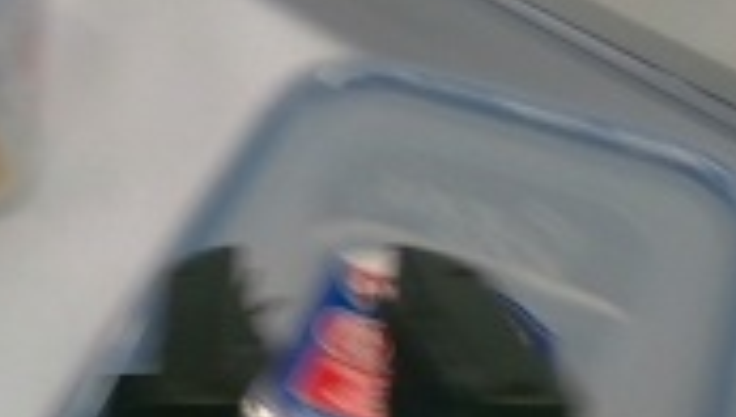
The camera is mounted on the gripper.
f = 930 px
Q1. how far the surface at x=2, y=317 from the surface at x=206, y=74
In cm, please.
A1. 9cm

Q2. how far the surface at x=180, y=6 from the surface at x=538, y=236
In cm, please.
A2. 13cm

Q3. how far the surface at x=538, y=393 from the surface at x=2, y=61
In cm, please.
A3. 16cm

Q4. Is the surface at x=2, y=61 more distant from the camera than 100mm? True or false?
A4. True

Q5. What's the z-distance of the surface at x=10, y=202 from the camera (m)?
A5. 0.22m

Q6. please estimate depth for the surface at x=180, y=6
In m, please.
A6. 0.28m

